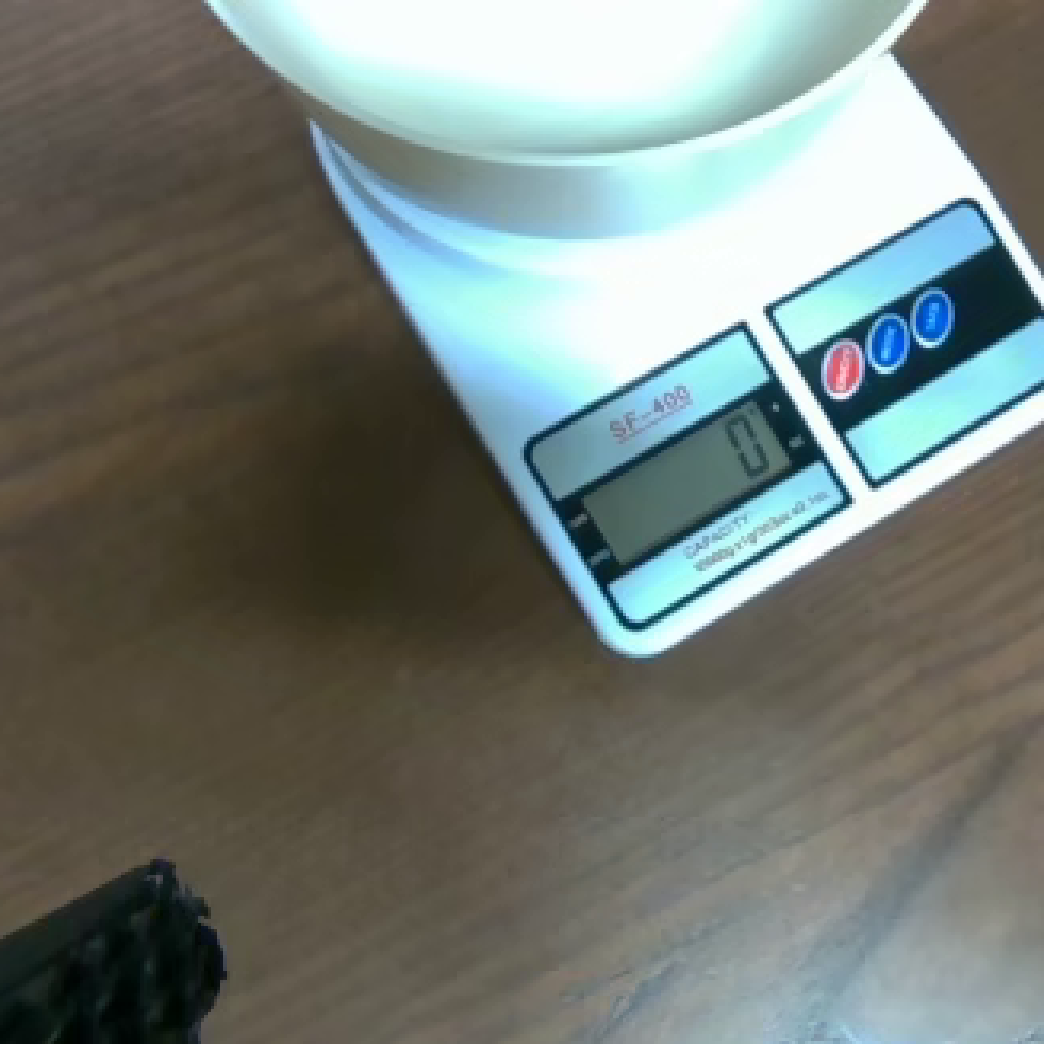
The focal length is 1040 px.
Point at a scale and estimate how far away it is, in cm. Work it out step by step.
Pixel: (735, 371)
Opposite edges: (464, 407), (938, 122)
Apparent size = √((938 − 464)² + (407 − 122)²) = 553 px
Physical size ≈ 15.0 cm
Depth = focal length × physical size / apparent size = 1040 × 15.0 / 553 = 28.2 cm
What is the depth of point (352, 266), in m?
0.29
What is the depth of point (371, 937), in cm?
25.5
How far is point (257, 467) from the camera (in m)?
0.28
